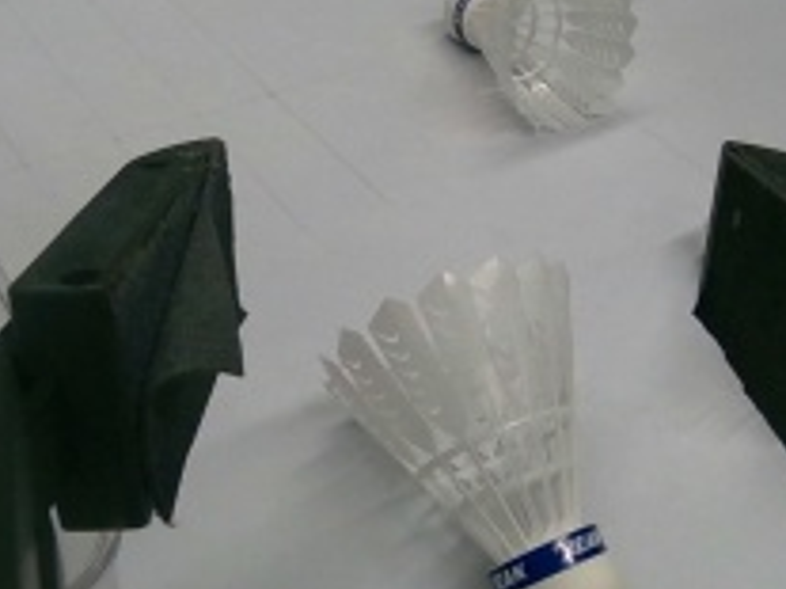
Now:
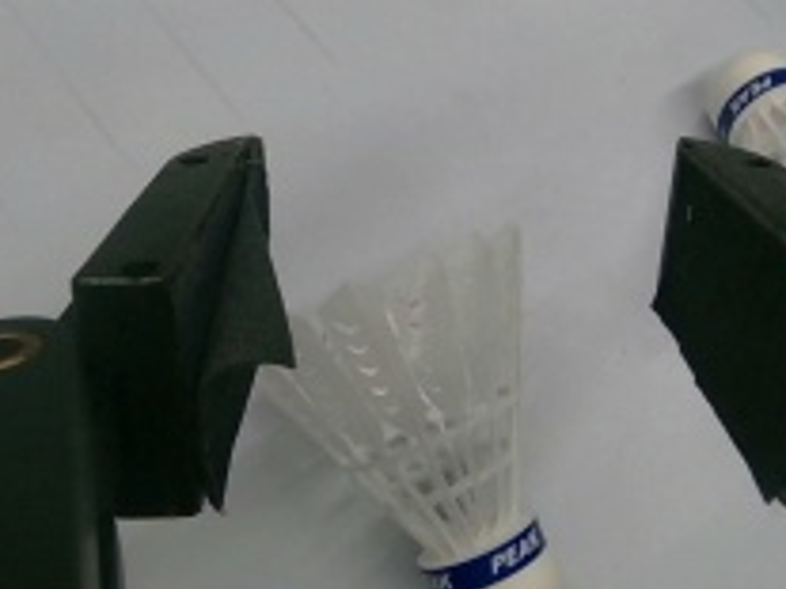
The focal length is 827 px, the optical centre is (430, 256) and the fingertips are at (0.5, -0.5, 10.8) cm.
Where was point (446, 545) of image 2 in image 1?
[508, 545]
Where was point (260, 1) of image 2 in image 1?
[329, 163]
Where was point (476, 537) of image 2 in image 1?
[538, 535]
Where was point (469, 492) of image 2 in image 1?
[530, 488]
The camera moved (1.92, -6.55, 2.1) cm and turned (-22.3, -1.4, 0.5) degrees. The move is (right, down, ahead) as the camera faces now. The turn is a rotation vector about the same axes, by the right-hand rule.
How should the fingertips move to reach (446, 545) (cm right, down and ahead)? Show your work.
Same point in image 1: (508, 545)
Lens distortion: small
Without the rotation = (508, 545) rotated by (22.3, 1.4, -0.5) degrees = (525, 212)
Parallax in y = 212 − 545 = -333 px
Pixels from centre = 212 − 256 = -44 px
Depth = (focal length × move down − pixels from centre × move ahead) ÷ parallax = (827 × (-6.55) − (-44) × 2.1) ÷ (-333) = (-5416.85 − (-92.4)) ÷ (-333) = -5324.45 ÷ (-333) = 16.0 cm
Right of the camera = (x − centre x) × depth ÷ focal length = (446 − 430) × 16.0 ÷ 827 = 0.3 cm
Down from the camera = (y − centre y) × depth ÷ focal length = (545 − 256) × 16.0 ÷ 827 = 5.6 cm
From the fingertips = (right, down, depth) − fingertips = (0.3, 5.6, 16.0) − (0.5, -0.5, 10.8) = (-0.2, 6.1, 5.2) cm
Between the fingers? no
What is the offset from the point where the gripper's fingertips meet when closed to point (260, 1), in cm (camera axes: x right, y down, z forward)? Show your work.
Same point in image 1: (329, 163)
Lens distortion: small
Without the rotation = (329, 163) rotated by (22.3, 1.4, -0.5) degrees = (335, -195)
Parallax in y = -195 − 1 = -196 px
Pixels from centre = -195 − 256 = -451 px
Depth = (focal length × move down − pixels from centre × move ahead) ÷ parallax = (827 × (-6.55) − (-451) × 2.1) ÷ (-196) = (-5416.85 − (-947.1)) ÷ (-196) = -4469.75 ÷ (-196) = 22.8 cm
Right of the camera = (x − centre x) × depth ÷ focal length = (260 − 430) × 22.8 ÷ 827 = -4.7 cm
Down from the camera = (y − centre y) × depth ÷ focal length = (1 − 256) × 22.8 ÷ 827 = -7.0 cm
From the fingertips = (right, down, depth) − fingertips = (-4.7, -7.0, 22.8) − (0.5, -0.5, 10.8) = (-5.2, -6.5, 12.0) cm
Between the fingers? no
